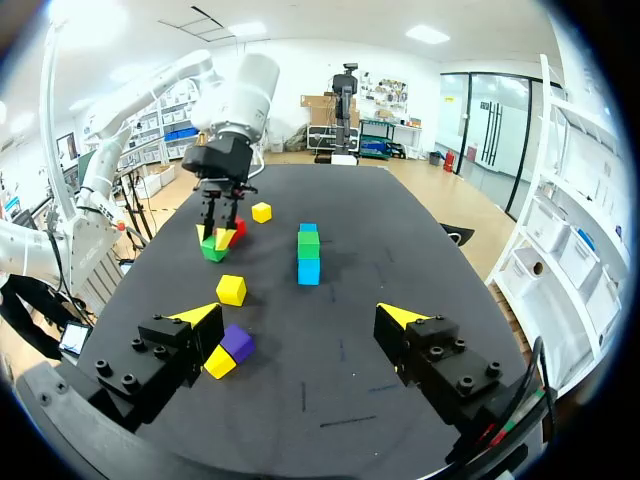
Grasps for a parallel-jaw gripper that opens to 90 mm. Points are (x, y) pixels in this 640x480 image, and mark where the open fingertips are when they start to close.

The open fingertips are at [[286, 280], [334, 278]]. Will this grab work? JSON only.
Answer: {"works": false, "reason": "misses"}

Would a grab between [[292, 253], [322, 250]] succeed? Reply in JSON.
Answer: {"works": true}

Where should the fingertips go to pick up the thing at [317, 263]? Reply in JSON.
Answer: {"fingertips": [[291, 258], [326, 259]]}

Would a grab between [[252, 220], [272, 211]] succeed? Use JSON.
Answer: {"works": true}

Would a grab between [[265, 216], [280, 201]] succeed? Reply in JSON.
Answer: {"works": false, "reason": "finger_hits_object"}

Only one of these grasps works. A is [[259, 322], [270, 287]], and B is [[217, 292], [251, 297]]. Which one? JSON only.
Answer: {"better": "B", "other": "misses"}

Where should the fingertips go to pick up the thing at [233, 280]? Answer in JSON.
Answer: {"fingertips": [[210, 295], [253, 303]]}

